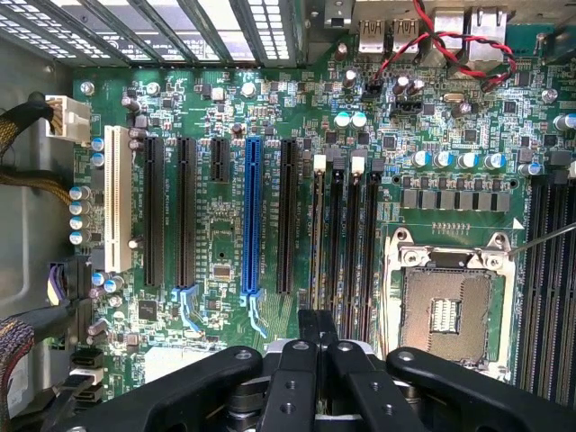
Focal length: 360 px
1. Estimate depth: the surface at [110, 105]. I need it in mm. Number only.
216
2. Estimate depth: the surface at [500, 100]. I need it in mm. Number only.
200
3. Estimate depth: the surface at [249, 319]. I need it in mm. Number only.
219
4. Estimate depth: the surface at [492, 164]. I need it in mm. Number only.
194
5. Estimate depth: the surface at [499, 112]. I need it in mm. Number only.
200
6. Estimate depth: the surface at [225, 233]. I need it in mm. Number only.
217
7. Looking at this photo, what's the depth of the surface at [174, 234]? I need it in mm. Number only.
217
